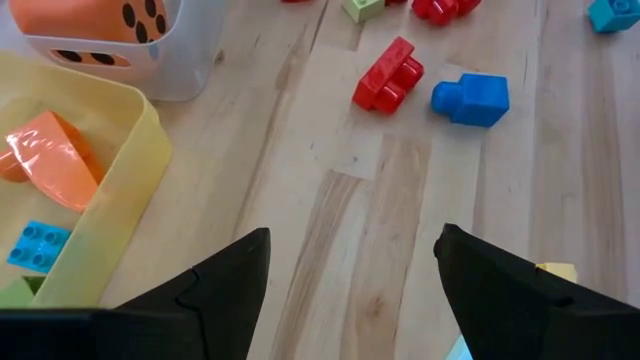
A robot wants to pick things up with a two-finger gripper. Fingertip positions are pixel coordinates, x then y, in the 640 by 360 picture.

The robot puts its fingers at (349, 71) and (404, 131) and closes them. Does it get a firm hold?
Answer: Yes

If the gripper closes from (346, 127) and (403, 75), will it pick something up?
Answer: No

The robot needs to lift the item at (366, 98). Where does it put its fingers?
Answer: [[363, 70], [416, 105]]

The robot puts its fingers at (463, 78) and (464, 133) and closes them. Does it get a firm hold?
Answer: Yes

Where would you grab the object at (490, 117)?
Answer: [[461, 69], [470, 145]]

